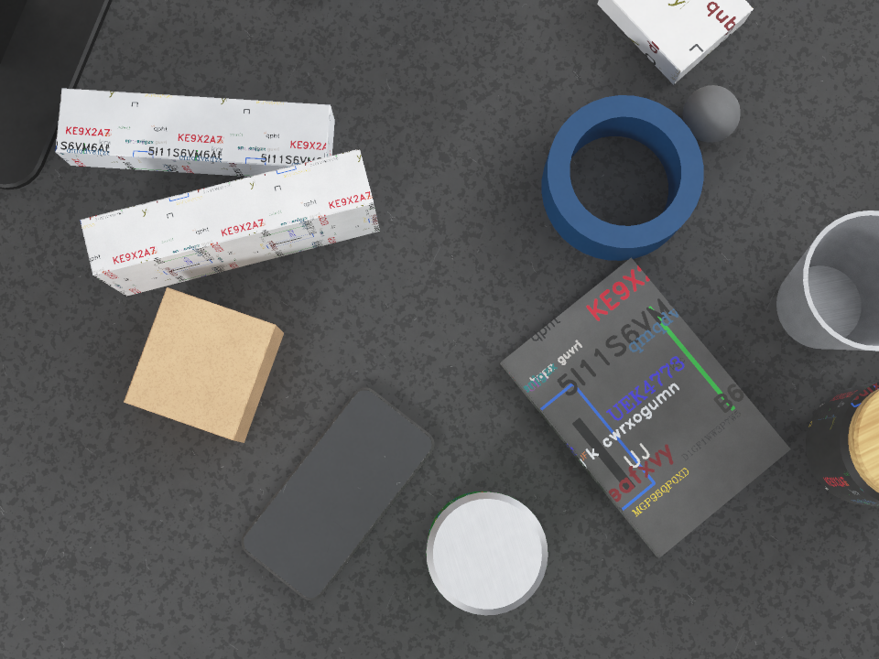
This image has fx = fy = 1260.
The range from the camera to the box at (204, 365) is 0.838 m.
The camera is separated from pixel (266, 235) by 0.820 m.
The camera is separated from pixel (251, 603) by 0.866 m.
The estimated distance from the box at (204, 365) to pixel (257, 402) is 0.056 m.
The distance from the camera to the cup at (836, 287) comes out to 0.890 m.
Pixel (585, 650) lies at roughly 0.863 m from the camera.
